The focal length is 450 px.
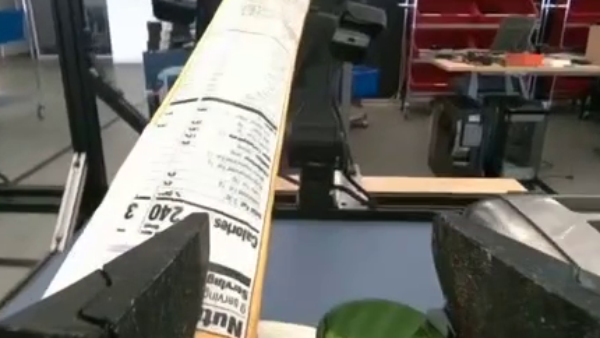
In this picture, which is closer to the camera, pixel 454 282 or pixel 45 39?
pixel 454 282

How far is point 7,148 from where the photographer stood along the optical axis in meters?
3.621

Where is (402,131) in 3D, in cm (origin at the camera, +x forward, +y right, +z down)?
(398.9, 88.9, -32.7)

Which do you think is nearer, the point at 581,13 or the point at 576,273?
the point at 576,273

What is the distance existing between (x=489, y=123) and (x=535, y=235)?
2751 millimetres

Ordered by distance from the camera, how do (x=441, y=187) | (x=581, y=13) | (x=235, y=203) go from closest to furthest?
1. (x=235, y=203)
2. (x=441, y=187)
3. (x=581, y=13)

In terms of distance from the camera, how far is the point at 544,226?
0.310m

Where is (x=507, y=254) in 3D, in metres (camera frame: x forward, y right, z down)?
(0.082, 0.036, 0.015)

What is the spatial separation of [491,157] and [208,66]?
9.821 feet

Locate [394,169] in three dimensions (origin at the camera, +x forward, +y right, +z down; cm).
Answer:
(318.4, 64.9, 0.1)

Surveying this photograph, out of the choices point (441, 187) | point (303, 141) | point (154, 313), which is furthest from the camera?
point (441, 187)

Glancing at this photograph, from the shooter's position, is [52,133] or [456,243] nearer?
[456,243]

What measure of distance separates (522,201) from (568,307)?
0.311m

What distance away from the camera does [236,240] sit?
0.118 metres

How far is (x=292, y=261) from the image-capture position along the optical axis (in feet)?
1.967

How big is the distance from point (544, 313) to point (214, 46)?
0.158m

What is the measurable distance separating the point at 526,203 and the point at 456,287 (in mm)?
283

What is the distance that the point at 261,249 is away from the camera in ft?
0.405

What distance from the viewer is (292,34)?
0.217 m

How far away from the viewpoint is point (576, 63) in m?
2.919

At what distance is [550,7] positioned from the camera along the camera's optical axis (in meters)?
3.858

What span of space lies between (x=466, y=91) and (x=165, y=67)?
205.7 centimetres

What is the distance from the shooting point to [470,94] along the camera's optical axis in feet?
10.339
